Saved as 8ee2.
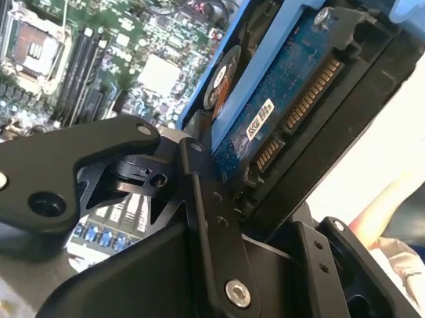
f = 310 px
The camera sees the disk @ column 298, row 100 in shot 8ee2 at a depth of 97 millimeters.
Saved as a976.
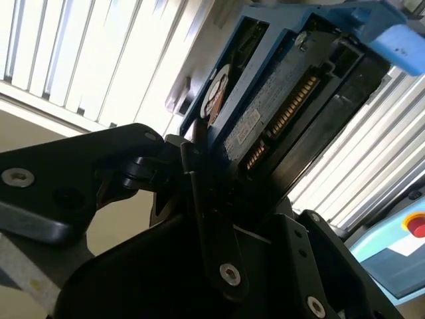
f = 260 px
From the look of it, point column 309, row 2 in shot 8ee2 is 103 millimeters from the camera.
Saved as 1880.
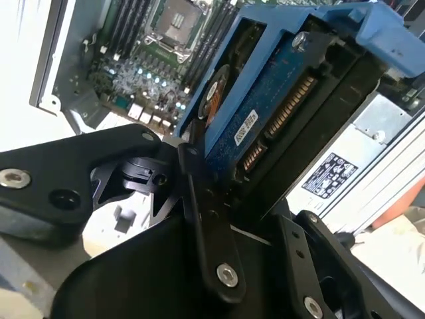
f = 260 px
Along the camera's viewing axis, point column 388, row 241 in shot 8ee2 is 859 millimeters out.
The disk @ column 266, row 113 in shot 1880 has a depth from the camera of 102 millimeters.
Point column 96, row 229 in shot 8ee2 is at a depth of 424 millimeters.
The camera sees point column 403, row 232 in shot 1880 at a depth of 760 millimeters.
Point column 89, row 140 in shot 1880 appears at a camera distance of 90 millimeters.
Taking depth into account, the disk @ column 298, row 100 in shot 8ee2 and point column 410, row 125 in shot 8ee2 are 505 millimeters apart.
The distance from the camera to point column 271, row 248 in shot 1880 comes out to 96 millimeters.
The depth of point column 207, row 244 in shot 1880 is 72 millimeters.
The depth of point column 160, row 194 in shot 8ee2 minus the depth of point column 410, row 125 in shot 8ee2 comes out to -389 millimeters.
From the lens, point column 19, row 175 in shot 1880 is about 66 millimeters away.
